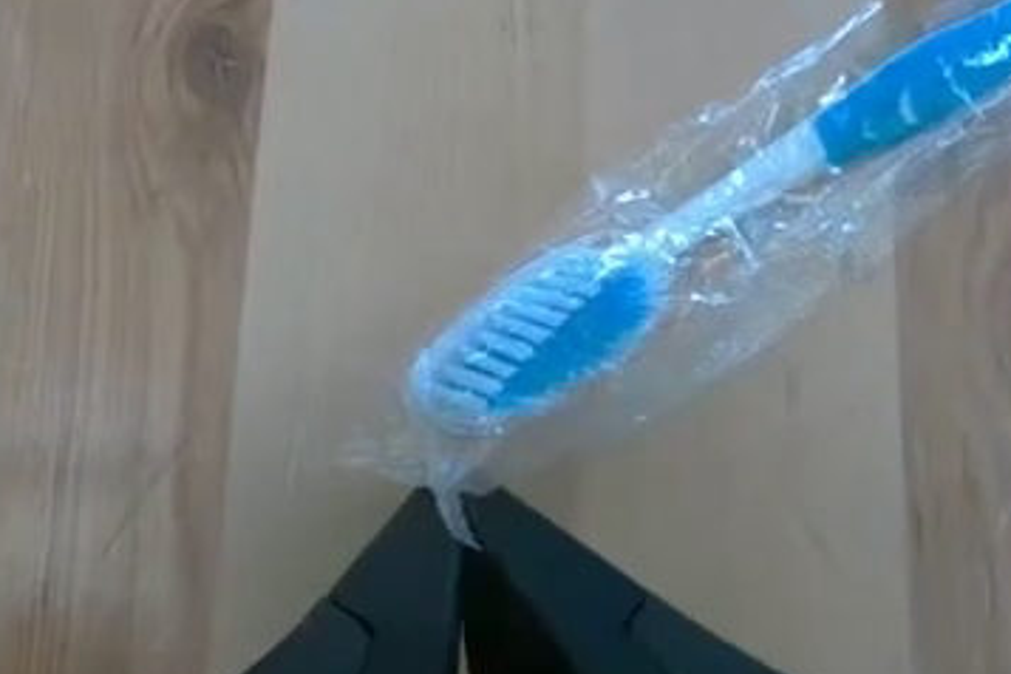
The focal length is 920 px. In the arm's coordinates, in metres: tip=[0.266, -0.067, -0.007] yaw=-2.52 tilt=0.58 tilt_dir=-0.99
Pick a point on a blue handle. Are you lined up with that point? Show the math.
Blue handle: pixel (961, 63)
Where the gripper would land: (457, 509)
Gap right in the picture ≈ 0.074 m
Gap up in the picture ≈ 0.064 m
Picture right, in the arm's axes = (cos(yaw), sin(yaw)) = (cos(-2.52), sin(-2.52)) = (-0.813, -0.582)
Picture up, in the arm's axes = (-sin(yaw), cos(yaw)) = (0.582, -0.813)
Move = gap right × picture right + gap up × picture up = 0.074 × (-0.813, -0.582) + 0.064 × (0.582, -0.813) = (-0.023, -0.095) m
New position = tip + move = (0.266, -0.067) + (-0.023, -0.095) = (0.243, -0.162) m
Distance to move = √((-0.023)² + (-0.095)²) = 0.098 m
Lined up (within 0.02 m)? 0.098 ≥ 0.02, so no
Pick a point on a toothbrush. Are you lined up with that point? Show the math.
Toothbrush: pixel (559, 324)
Where the gripper would land: (457, 509)
Gap right in the picture ≈ 0.013 m
Gap up in the picture ≈ 0.023 m
Picture right, in the arm's axes = (cos(yaw), sin(yaw)) = (cos(-2.52), sin(-2.52)) = (-0.813, -0.582)
Picture up, in the arm's axes = (-sin(yaw), cos(yaw)) = (0.582, -0.813)
Move = gap right × picture right + gap up × picture up = 0.013 × (-0.813, -0.582) + 0.023 × (0.582, -0.813) = (0.003, -0.026) m
New position = tip + move = (0.266, -0.067) + (0.003, -0.026) = (0.269, -0.093) m
Distance to move = √(0.003² + (-0.026)²) = 0.026 m
Lined up (within 0.02 m)? 0.026 ≥ 0.02, so no
